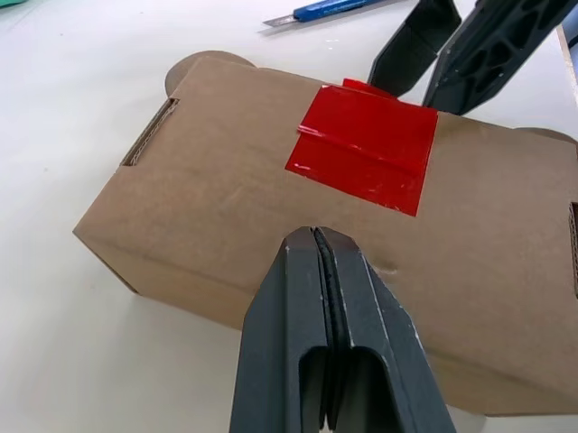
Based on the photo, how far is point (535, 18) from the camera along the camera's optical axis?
0.360 feet

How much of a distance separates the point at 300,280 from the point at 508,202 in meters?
0.08

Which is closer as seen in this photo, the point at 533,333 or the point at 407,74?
the point at 533,333

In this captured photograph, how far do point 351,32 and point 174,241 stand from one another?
21.1 cm

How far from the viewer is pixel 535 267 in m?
0.10

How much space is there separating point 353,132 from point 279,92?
33 millimetres

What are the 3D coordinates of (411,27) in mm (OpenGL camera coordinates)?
(54, 84, -156)

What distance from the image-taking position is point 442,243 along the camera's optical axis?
0.330 ft

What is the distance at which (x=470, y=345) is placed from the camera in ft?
0.28

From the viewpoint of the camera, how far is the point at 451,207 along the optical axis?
0.11 metres

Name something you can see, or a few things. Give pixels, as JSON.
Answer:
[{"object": "blue cutter", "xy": [330, 9]}]

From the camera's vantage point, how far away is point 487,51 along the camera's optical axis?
0.12m

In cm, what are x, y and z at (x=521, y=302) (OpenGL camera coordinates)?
(6.1, -2.2, -9.1)

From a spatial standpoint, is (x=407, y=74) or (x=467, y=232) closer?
(x=467, y=232)

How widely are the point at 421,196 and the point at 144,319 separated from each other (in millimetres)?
112

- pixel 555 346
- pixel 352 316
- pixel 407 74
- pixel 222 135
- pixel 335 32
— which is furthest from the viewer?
pixel 335 32

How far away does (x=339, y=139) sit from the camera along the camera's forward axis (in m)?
0.12

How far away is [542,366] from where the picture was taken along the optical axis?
0.271ft
